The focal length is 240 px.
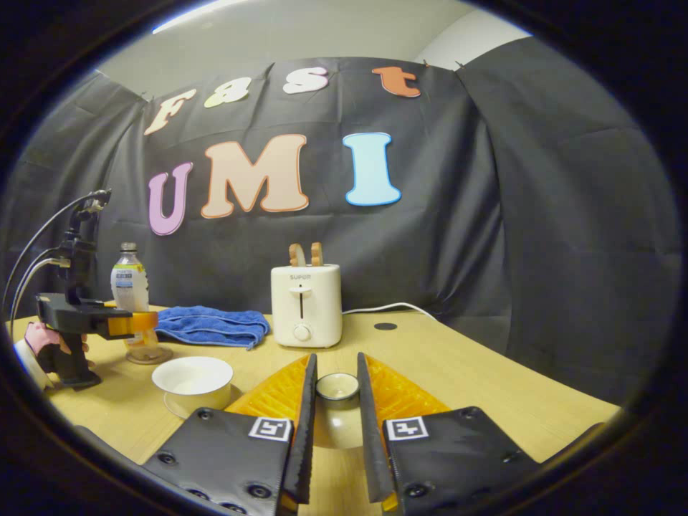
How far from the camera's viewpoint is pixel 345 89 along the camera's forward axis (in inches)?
29.44

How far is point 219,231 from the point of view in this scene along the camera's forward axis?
0.725 metres

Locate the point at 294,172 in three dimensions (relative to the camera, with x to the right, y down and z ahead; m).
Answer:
(-0.170, -0.340, 0.740)

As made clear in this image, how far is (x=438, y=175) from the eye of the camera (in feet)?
2.251

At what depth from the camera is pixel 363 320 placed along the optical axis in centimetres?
66.1

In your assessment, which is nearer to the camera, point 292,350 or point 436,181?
point 292,350

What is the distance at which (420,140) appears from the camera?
2.401ft

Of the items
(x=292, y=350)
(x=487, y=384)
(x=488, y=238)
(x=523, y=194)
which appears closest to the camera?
(x=487, y=384)

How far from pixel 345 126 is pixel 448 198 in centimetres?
48.6

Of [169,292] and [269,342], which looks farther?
[169,292]

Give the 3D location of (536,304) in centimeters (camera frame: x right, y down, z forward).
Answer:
(56.0, 15.0, 48.3)

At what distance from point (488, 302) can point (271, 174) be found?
0.898m

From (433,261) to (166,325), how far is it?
2.590 feet

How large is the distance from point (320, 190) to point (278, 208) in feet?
0.520

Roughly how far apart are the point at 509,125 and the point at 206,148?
3.764 ft

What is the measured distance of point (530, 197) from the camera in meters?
0.501

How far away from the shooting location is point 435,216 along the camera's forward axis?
69.4cm

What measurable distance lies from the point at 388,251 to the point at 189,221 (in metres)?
0.732

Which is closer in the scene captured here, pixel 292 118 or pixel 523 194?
pixel 523 194

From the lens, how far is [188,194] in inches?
27.89

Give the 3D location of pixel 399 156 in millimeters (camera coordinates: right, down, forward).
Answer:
(201, -416, 740)

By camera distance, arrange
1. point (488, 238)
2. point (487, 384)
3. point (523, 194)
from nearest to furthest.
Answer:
1. point (487, 384)
2. point (523, 194)
3. point (488, 238)

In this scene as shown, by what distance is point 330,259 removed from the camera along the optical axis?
0.749m
